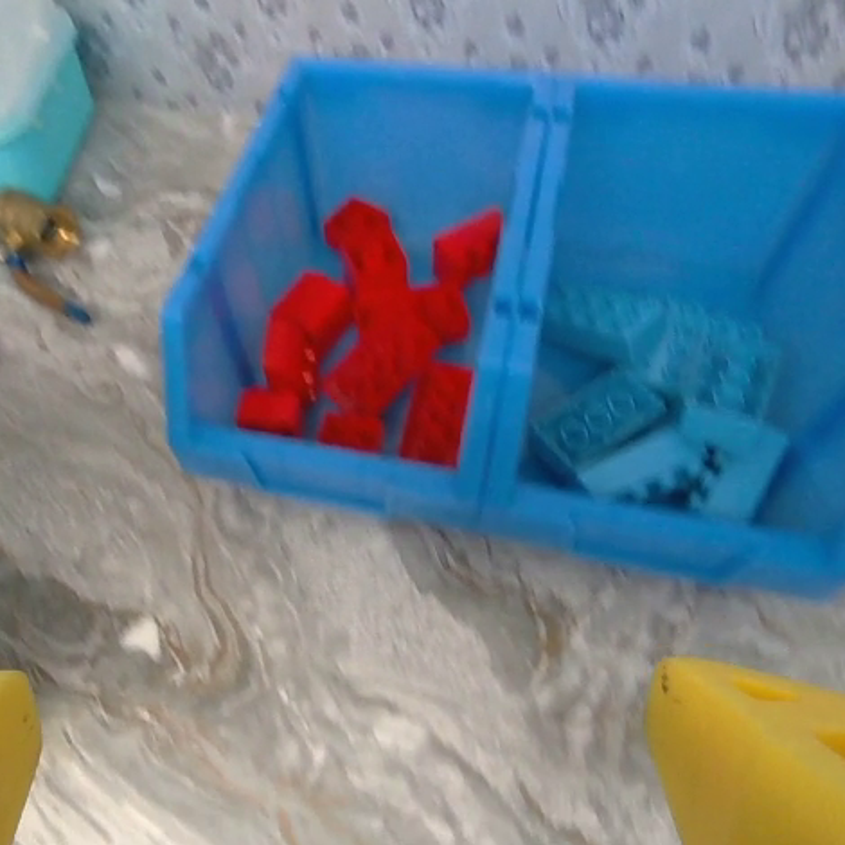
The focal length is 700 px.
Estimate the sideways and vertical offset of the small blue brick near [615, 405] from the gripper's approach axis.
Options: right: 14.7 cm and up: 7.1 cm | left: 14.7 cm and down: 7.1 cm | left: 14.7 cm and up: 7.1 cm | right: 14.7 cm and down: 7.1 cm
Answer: right: 14.7 cm and down: 7.1 cm
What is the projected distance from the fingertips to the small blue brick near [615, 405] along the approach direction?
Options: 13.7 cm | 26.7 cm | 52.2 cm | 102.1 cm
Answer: 26.7 cm
